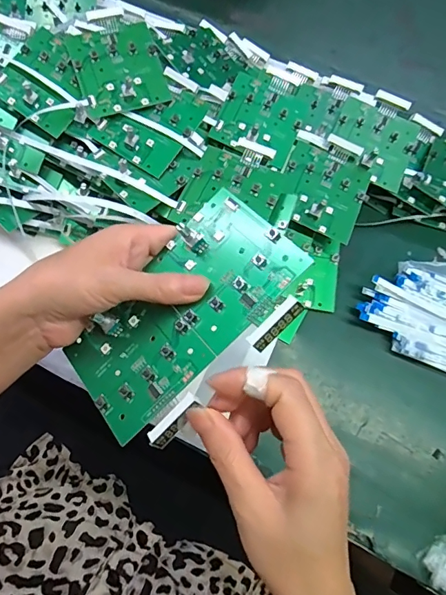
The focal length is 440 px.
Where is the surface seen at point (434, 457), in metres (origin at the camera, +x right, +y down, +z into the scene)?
(0.174, 0.134, 0.397)

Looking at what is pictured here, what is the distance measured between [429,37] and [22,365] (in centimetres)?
58.5

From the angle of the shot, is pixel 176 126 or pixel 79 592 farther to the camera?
pixel 176 126

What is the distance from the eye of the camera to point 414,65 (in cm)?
53.9

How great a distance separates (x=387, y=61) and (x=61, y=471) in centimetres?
58.2

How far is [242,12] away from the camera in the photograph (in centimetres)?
52.1

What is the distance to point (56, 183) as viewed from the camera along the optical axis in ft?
1.28

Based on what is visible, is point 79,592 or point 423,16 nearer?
point 79,592

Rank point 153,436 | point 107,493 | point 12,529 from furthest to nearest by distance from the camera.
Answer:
point 107,493, point 12,529, point 153,436

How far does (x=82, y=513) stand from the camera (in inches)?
14.77

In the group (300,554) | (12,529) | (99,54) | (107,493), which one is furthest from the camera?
(107,493)

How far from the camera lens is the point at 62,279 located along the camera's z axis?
24.0 cm

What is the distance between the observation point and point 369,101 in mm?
464

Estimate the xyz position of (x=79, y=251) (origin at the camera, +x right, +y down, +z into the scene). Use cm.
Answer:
(-8.7, -2.8, 25.3)

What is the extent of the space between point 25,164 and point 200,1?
0.31m

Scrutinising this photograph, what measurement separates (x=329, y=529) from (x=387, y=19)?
1.905 feet

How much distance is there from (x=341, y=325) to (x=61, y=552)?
0.990 ft

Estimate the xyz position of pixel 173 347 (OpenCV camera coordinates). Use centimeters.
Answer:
(-3.1, 3.0, 25.7)

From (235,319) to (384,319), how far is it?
0.21m

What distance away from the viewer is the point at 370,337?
1.385 feet

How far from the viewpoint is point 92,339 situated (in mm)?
277

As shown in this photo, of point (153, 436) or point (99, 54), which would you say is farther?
point (99, 54)

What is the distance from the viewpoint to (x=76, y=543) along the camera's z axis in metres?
0.34
